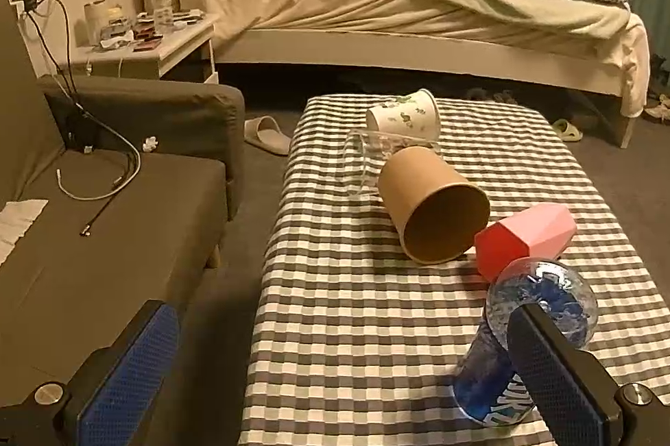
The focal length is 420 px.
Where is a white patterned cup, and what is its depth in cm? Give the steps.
Pixel: (409, 116)
Endpoints: (373, 106), (439, 116)
Span in pixels = sqrt((439 - 373)^2 + (116 - 106)^2) = 67 px
Real span ≈ 8.5 cm
Depth = focal length * real span / span in pixels = 420 * 8.5 / 67 = 53.3 cm
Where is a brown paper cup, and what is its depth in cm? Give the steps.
Pixel: (439, 212)
Endpoints: (400, 239), (455, 170)
Span in pixels = sqrt((455 - 400)^2 + (239 - 170)^2) = 88 px
Real span ≈ 8.1 cm
Depth = focal length * real span / span in pixels = 420 * 8.1 / 88 = 38.7 cm
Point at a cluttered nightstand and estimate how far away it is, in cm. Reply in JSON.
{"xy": [184, 51], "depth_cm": 122.5}
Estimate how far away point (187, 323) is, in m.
0.885
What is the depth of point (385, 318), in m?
0.333
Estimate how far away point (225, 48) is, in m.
1.548
